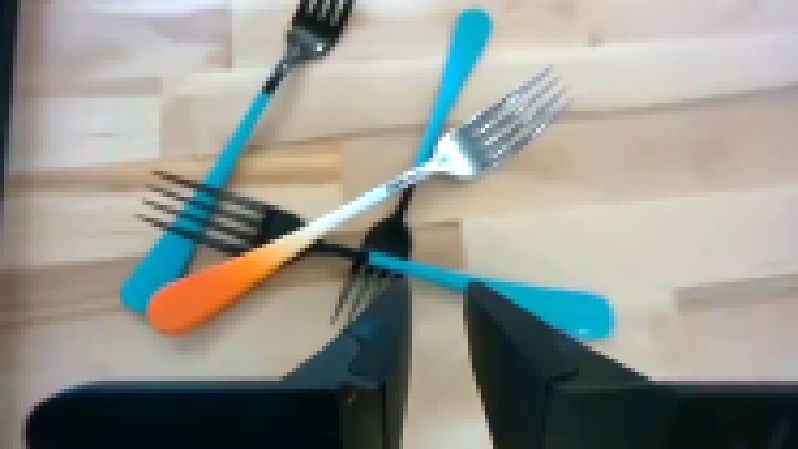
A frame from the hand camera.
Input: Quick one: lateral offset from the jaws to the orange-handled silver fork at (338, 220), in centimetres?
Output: left by 4.0
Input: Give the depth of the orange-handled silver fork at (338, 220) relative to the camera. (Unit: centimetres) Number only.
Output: 18.7
